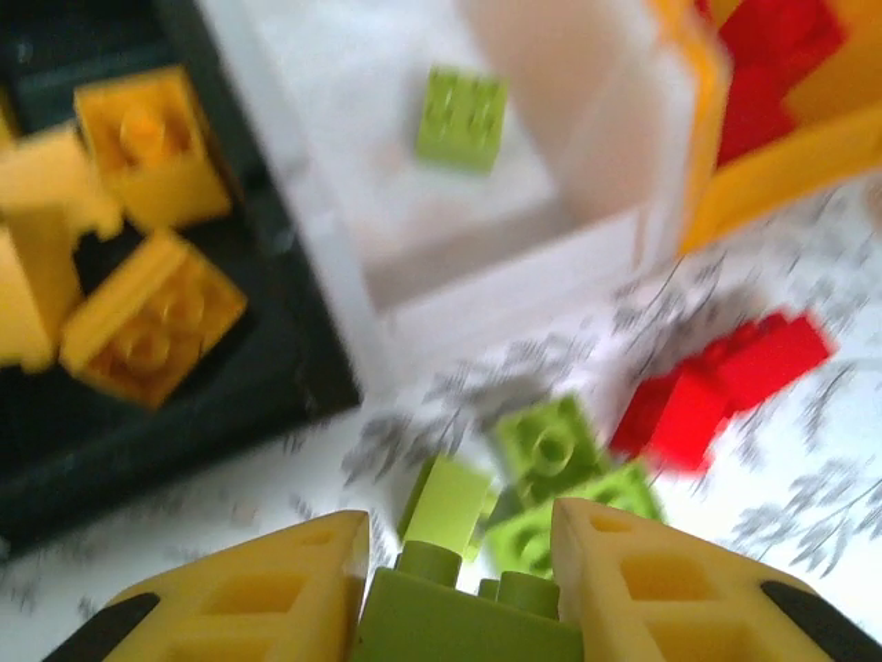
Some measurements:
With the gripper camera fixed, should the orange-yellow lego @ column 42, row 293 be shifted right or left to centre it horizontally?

right

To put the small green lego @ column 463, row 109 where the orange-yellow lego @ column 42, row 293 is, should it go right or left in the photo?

left

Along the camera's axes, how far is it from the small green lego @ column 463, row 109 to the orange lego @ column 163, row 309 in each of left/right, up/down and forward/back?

left 96 millimeters, down 79 millimeters and back 39 millimeters

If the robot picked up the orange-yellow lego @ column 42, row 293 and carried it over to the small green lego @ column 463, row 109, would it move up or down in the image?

up

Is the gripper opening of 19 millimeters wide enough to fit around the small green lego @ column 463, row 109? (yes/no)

no

